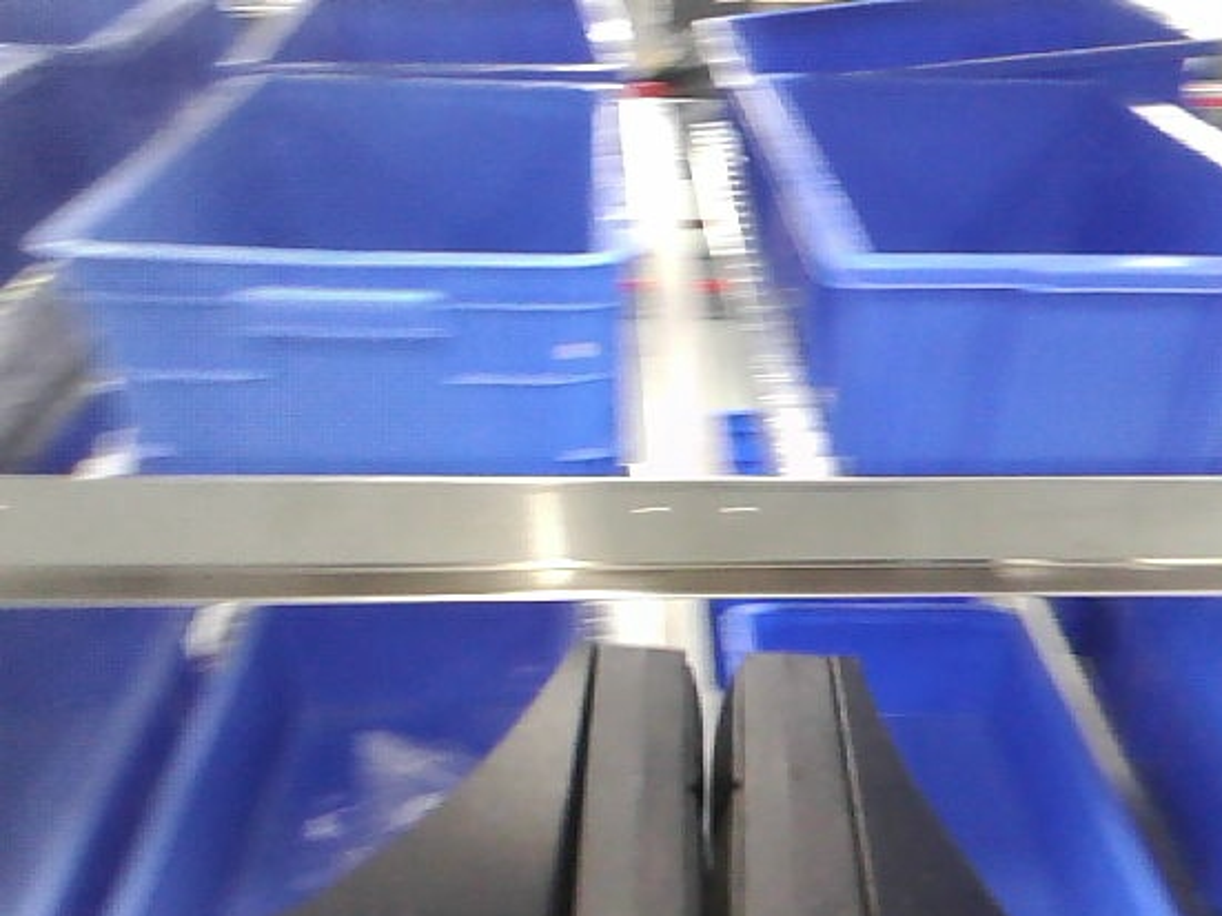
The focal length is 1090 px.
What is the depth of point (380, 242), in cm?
99.6
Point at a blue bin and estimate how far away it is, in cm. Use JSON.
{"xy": [347, 276], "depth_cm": 62.0}
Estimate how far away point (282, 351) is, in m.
0.638
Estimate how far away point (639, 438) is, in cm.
75.0
